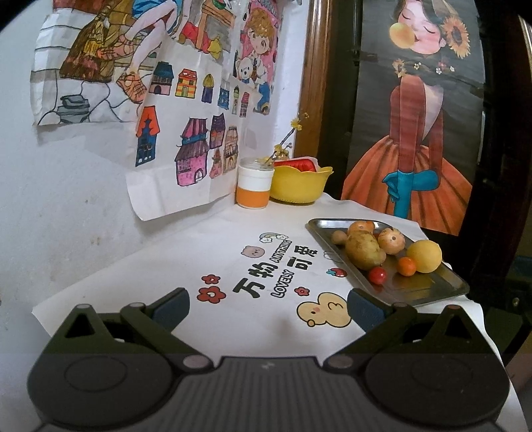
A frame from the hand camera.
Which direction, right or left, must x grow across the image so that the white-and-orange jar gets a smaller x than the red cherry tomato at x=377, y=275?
right
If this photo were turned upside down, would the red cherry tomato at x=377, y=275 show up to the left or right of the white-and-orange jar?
left
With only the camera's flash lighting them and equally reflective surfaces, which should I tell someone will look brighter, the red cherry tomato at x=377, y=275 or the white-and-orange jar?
the red cherry tomato
